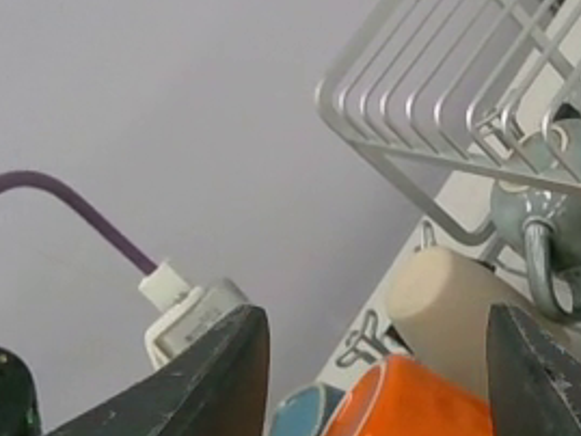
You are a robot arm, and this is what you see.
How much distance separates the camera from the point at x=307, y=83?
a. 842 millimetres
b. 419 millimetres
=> a
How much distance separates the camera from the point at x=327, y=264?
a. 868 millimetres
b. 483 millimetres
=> a
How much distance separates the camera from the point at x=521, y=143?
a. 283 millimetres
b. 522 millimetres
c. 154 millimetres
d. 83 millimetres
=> b
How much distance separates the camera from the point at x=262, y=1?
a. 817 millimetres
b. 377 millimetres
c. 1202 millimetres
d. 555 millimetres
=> a
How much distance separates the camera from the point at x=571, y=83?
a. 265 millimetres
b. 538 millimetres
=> b
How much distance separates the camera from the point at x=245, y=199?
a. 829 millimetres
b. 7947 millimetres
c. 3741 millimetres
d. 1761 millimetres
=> a
